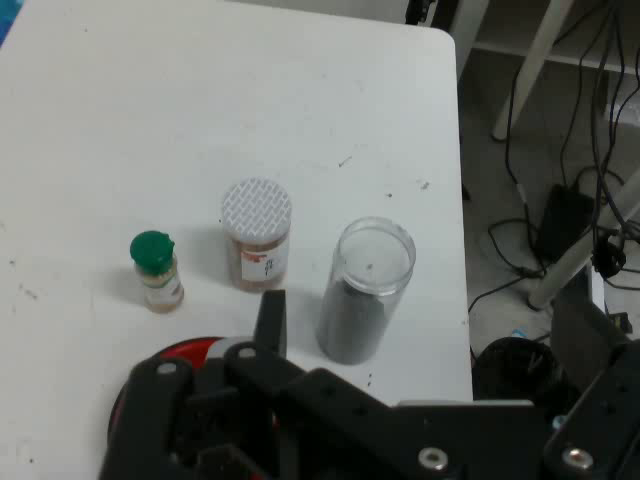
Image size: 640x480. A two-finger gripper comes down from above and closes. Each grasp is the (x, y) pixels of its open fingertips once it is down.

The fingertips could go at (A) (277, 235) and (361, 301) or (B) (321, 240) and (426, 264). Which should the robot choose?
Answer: B

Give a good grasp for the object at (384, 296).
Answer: [[321, 256], [418, 288]]

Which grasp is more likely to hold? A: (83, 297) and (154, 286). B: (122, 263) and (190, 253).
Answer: B

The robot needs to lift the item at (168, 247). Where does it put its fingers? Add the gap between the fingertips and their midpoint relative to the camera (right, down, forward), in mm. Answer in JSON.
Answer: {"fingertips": [[124, 274], [189, 254]], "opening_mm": 60, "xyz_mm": [-151, 23, 559]}

